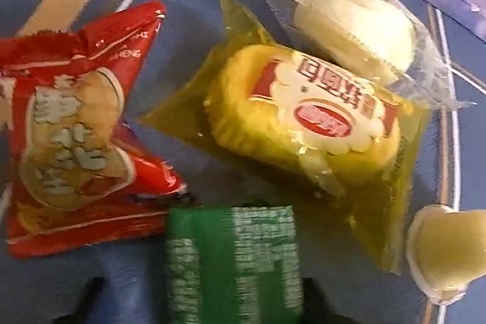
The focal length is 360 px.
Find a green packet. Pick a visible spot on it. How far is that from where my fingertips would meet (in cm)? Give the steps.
Where the fingertips would meet: pixel (199, 284), depth ≈ 13.1 cm
Green packet: pixel (236, 311), depth ≈ 10.3 cm
Ahead = object depth - fingertip depth = 10.3 - 13.1 = -2.8 cm
Right of the fingertips ≈ 1.1 cm
Down from the fingertips ≈ 0.1 cm
Distance = sqrt(ahead^2 + right^2 + down^2) = sqrt((-2.8)^2 + 1.1^2 + 0.1^2) = 3.0 cm
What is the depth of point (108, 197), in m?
0.108
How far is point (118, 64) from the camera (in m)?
0.095
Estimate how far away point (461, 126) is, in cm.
17.0
